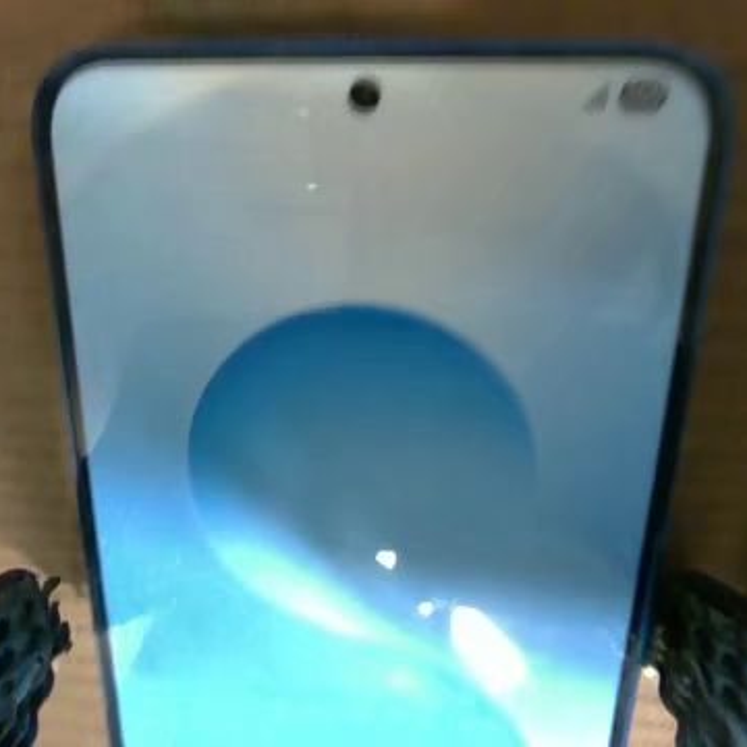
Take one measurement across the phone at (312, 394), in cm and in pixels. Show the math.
Real size ≈ 7.5 cm
Opposite edges: (67, 394), (685, 394)
Apparent size = 685 - 67 = 618 px
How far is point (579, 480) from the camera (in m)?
0.082
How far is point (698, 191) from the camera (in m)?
0.071
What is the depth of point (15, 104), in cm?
8.2
